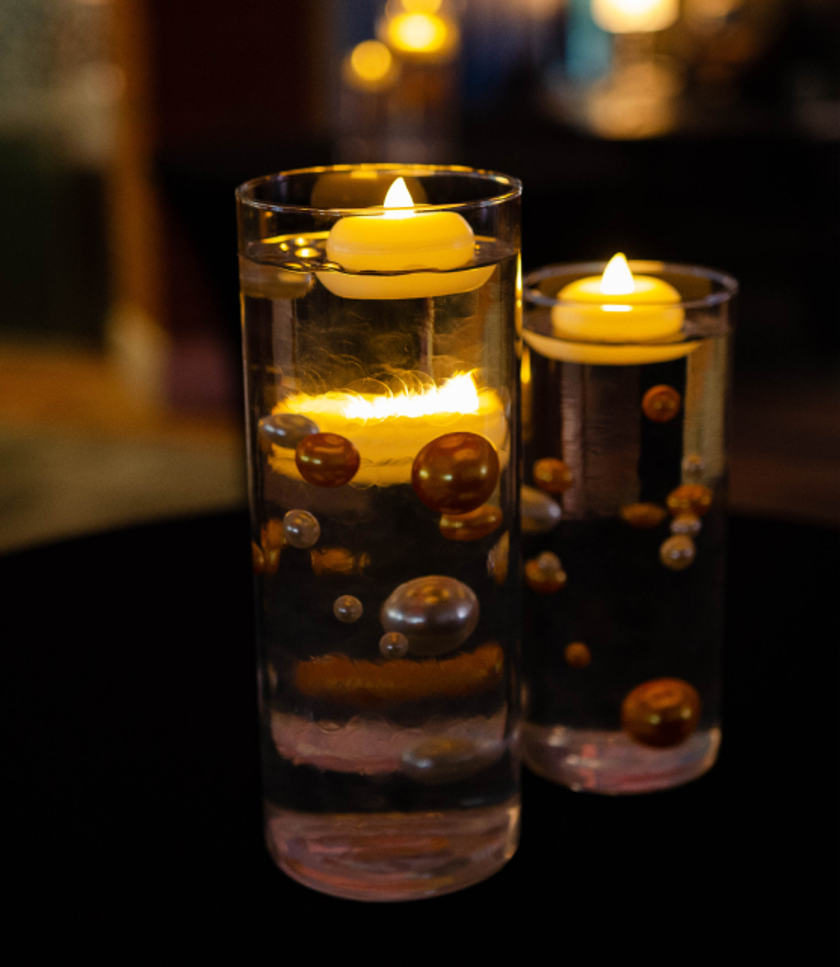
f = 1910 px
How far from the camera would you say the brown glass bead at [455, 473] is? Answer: 60.8 centimeters
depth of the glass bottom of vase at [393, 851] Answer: 63.0 centimeters
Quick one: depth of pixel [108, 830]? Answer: 66.5 centimeters
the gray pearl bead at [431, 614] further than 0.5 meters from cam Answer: Yes
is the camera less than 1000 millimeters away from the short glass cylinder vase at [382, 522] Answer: Yes
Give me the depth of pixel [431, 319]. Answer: 59.9 centimeters
